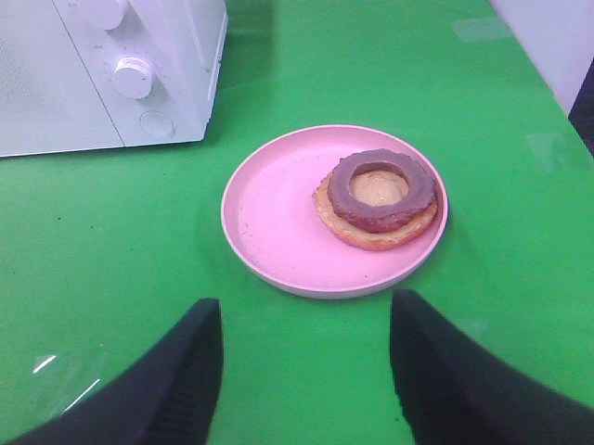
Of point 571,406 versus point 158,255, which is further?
point 158,255

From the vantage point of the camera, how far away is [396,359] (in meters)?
0.11

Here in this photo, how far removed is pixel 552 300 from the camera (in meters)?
0.39

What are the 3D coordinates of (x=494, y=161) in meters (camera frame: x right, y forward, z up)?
(0.210, 0.500, 0.048)

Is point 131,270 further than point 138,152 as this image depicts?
No

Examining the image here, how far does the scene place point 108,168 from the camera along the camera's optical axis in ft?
1.78

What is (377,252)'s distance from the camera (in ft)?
1.40

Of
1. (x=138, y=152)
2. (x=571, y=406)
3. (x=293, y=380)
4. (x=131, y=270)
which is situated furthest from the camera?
(x=138, y=152)

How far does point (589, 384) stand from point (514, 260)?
0.373ft

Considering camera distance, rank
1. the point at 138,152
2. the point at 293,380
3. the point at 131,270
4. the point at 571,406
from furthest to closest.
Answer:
the point at 138,152, the point at 131,270, the point at 293,380, the point at 571,406

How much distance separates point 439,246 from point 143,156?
34.8 centimetres

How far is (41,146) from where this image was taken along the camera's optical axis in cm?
53.0

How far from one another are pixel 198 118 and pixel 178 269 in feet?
0.55

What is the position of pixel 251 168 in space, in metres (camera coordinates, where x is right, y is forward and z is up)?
(-0.049, 0.487, 0.040)

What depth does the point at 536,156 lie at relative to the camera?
1.642 feet

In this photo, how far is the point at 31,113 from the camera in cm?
49.5

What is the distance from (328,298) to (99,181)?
0.980ft

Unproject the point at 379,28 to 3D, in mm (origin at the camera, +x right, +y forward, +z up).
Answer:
(120, 687, 262)

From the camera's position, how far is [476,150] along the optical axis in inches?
20.16

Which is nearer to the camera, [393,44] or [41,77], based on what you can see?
[41,77]

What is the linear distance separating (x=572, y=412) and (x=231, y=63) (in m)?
0.65

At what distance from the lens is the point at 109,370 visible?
387 mm

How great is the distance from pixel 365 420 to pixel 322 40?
520mm
